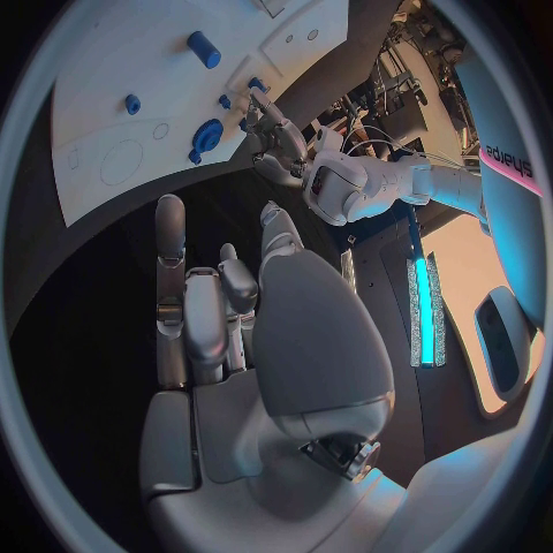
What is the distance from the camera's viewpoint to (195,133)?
20.4cm

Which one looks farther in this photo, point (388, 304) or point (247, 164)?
point (388, 304)

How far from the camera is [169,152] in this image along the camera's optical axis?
0.19m

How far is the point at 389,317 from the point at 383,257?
854mm

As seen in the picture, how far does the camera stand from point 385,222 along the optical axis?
7.061ft

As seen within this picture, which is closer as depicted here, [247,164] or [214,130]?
[214,130]

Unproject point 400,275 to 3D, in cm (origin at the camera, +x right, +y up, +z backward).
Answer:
(150.0, 0.6, -145.6)

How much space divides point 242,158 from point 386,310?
5.566 feet

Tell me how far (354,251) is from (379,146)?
160.0 centimetres

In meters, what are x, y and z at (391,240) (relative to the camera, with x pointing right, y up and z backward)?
(1.783, 0.438, -1.907)

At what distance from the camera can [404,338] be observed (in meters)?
1.06

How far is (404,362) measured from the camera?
94.6cm

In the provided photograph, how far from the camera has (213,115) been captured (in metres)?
0.20

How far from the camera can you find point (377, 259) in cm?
190.0

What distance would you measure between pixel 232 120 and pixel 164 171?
15.6cm

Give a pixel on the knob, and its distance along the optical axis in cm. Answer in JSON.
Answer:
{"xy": [207, 139], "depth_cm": 22.1}

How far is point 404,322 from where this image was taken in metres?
1.14
